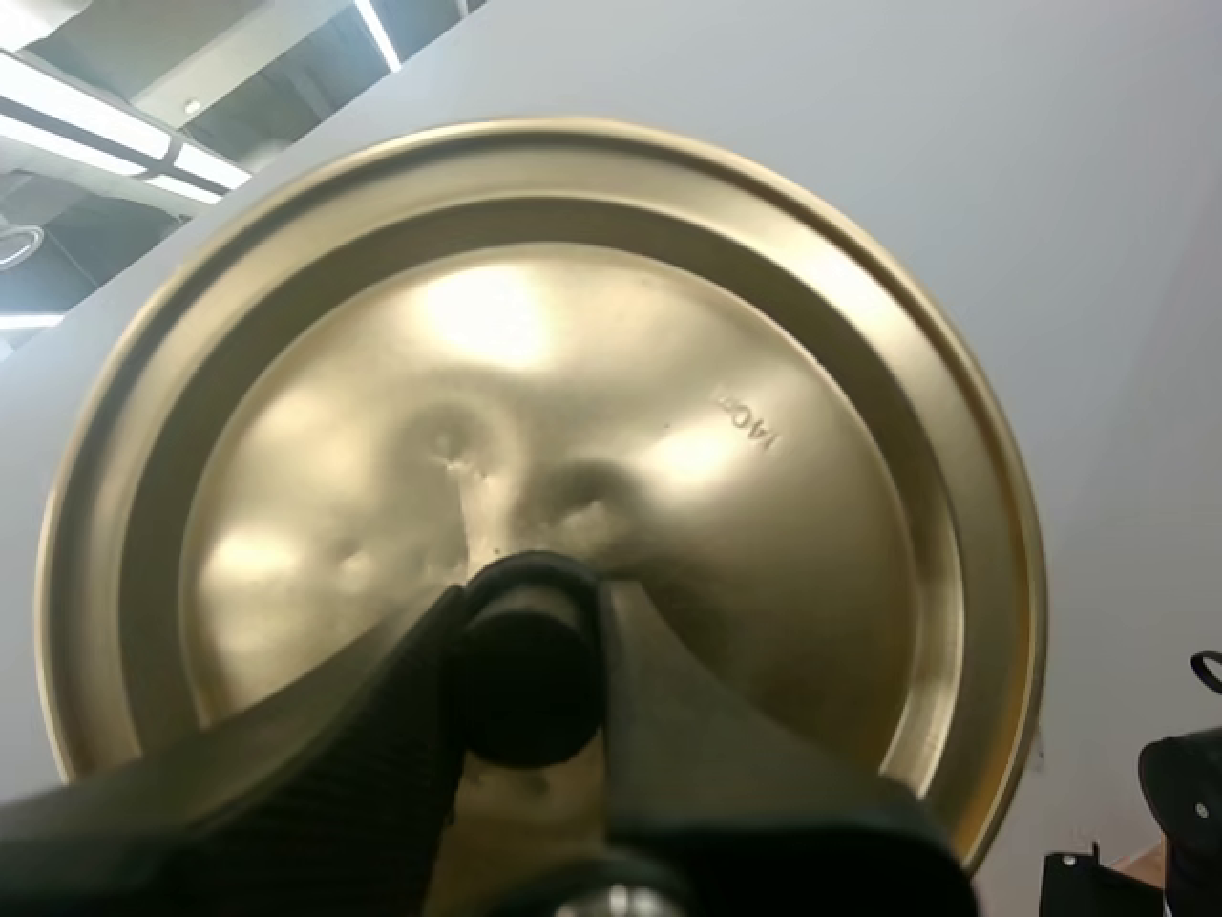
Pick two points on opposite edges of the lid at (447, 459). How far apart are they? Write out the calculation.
True size: about 17.2 cm
Edges: (82, 423), (1034, 518)
Size in pixels = sqrt((1034 - 82)^2 + (518 - 423)^2) = 957 px
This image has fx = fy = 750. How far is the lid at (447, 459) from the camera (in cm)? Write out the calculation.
Distance = focal length * true size / size in pixels = 750 * 17.2 / 957 = 13.5 cm
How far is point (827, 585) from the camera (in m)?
0.143
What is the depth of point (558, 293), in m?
0.140
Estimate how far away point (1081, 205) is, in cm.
47.4
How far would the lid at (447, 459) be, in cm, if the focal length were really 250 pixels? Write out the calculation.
Distance = focal length * true size / size in pixels = 250 * 17.2 / 957 = 4.5 cm
